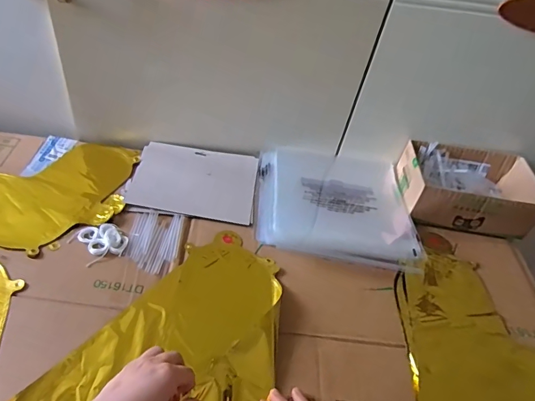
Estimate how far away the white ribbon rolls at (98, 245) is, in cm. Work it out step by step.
Endpoints: (87, 251), (127, 237)
Physical size: about 5.8 cm
Apparent size = sqrt((127 - 87)^2 + (251 - 237)^2) = 42 px
Focal length: about 410 px
Depth = focal length * physical size / apparent size = 410 * 5.8 / 42 = 56.6 cm
